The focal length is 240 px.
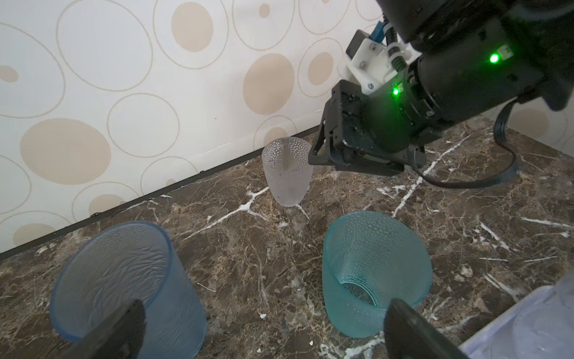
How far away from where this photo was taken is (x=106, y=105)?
324 millimetres

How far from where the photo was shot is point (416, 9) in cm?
15.8

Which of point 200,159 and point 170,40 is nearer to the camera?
point 170,40

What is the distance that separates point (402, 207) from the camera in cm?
37.6

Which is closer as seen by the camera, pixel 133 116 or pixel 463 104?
pixel 463 104

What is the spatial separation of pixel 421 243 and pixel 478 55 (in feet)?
0.42

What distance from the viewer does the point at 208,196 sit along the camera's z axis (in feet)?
1.30

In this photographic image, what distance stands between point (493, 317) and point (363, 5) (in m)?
0.47

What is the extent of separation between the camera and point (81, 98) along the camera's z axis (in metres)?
0.30

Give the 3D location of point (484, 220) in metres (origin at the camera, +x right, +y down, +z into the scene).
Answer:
(0.265, 0.051, 0.359)

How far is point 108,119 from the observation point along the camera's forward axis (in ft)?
1.10

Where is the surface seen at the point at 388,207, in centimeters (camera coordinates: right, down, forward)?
(14.7, 3.8, 37.5)

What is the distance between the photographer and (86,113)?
0.32 metres

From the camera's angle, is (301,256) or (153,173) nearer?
(301,256)

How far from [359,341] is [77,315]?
0.25 m

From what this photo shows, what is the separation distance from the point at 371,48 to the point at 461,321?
10.87 inches

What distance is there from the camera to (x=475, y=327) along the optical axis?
273 mm
